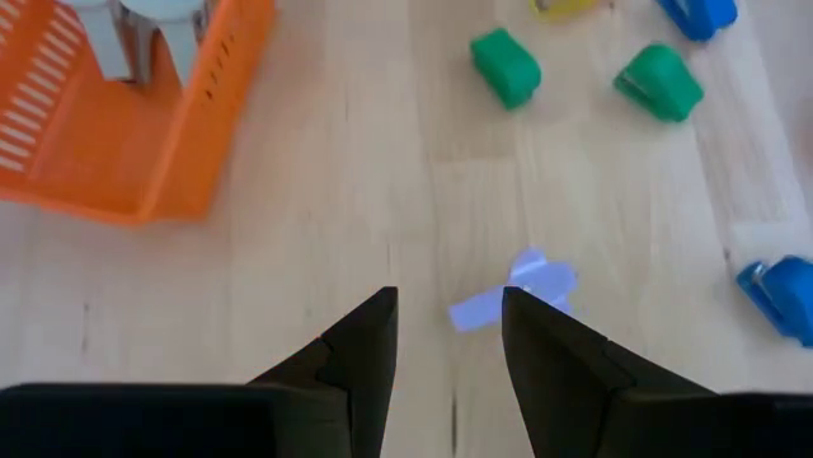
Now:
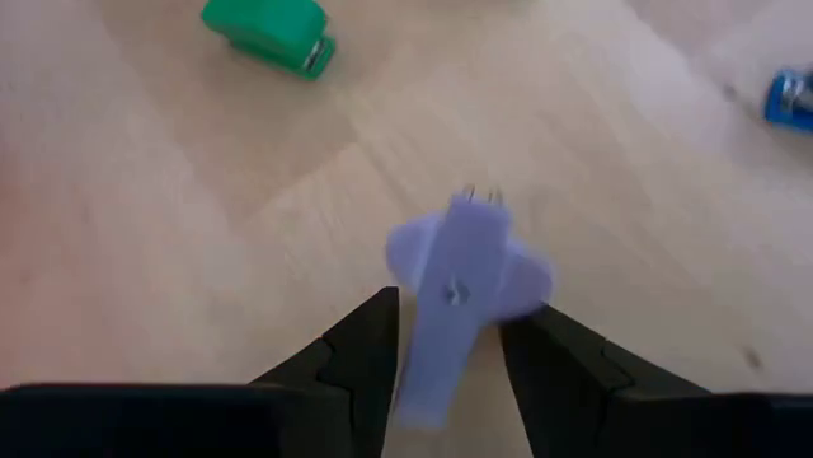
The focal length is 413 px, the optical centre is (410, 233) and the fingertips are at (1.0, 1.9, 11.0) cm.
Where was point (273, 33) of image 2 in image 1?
[508, 78]
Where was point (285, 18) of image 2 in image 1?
[519, 73]
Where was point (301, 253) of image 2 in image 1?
[450, 203]
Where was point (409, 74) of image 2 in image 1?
[563, 138]
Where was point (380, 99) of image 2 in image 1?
[539, 143]
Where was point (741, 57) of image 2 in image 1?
[746, 239]
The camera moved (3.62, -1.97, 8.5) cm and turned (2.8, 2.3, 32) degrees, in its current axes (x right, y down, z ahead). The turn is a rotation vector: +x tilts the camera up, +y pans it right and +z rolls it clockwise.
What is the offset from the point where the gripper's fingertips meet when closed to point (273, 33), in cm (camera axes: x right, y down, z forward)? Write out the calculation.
Same point in image 1: (508, 78)
Lens distortion: small
Without the rotation = (508, 78) rotated by (-2.8, -2.3, -32) degrees = (401, 77)
Disparity in x = 401 − 273 = 128 px
Pixels from centre = 401 − 410 = -9 px
Depth = (focal length × move right − pixels from centre × move ahead) / disparity = (413 × 3.62 − (-9) × 8.5) / 128 = (1495.06 − (-76.5)) / 128 = 1571.56 / 128 = 12.3 cm
Right of the camera = (x − centre x) × depth / focal length = (273 − 410) × 12.3 / 413 = -4.1 cm
Down from the camera = (y − centre y) × depth / focal length = (33 − 233) × 12.3 / 413 = -6.0 cm
Offset = (right, down, depth) − fingertips = (-4.1, -6.0, 12.3) − (1.0, 1.9, 11.0) = (-5.1, -7.9, 1.3) cm
Would the fingertips close on that exact spot? no
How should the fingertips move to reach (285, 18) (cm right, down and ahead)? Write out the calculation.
Same point in image 1: (519, 73)
Lens distortion: small
Without the rotation = (519, 73) rotated by (-2.8, -2.3, -32) degrees = (407, 68)
Disparity in x = 407 − 285 = 122 px
Pixels from centre = 407 − 410 = -3 px
Depth = (focal length × move right − pixels from centre × move ahead) / disparity = (413 × 3.62 − (-3) × 8.5) / 122 = (1495.06 − (-25.5)) / 122 = 1520.56 / 122 = 12.5 cm
Right of the camera = (x − centre x) × depth / focal length = (285 − 410) × 12.5 / 413 = -3.8 cm
Down from the camera = (y − centre y) × depth / focal length = (18 − 233) × 12.5 / 413 = -6.5 cm
Offset = (right, down, depth) − fingertips = (-3.8, -6.5, 12.5) − (1.0, 1.9, 11.0) = (-4.8, -8.4, 1.5) cm
Would the fingertips close on that exact spot? no
